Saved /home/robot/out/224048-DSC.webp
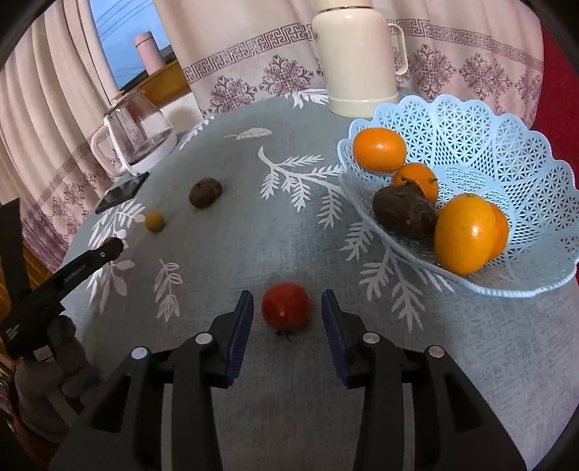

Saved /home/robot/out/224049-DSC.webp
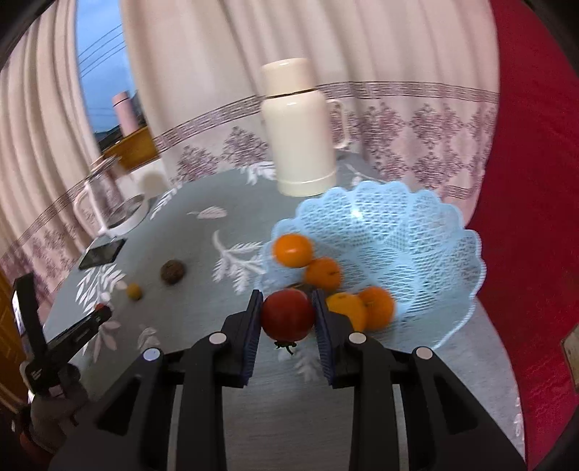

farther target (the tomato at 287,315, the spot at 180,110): spot at 180,110
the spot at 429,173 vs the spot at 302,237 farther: spot at 429,173
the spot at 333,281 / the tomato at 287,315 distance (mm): 114
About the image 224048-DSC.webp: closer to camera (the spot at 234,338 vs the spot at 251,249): spot at 234,338
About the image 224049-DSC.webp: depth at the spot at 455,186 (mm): 676
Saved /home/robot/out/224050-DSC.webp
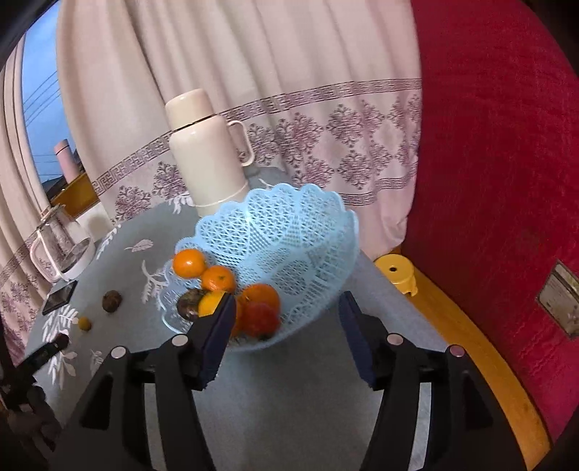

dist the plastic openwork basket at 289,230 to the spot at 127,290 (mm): 284
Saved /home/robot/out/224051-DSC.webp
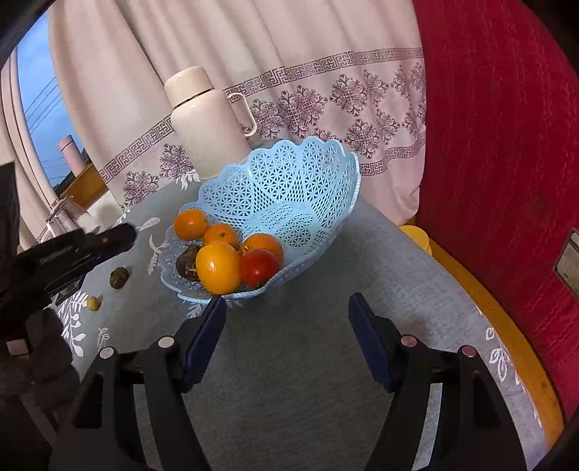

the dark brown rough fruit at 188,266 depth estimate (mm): 184
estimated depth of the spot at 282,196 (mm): 278
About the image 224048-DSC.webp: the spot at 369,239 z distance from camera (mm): 155
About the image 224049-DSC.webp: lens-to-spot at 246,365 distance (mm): 71
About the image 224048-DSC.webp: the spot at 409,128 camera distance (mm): 183
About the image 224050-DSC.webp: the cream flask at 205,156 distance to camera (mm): 358
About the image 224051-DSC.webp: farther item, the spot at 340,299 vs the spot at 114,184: spot at 114,184
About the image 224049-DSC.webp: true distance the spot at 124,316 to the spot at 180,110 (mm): 534
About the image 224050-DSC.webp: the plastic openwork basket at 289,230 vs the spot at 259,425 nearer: spot at 259,425
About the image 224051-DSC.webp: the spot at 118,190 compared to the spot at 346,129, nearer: spot at 118,190
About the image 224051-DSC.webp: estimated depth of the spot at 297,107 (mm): 537
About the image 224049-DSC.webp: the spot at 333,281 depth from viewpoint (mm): 210
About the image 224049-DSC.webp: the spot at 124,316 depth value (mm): 255
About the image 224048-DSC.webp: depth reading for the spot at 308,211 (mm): 190
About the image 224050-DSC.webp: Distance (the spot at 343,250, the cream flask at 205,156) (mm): 295
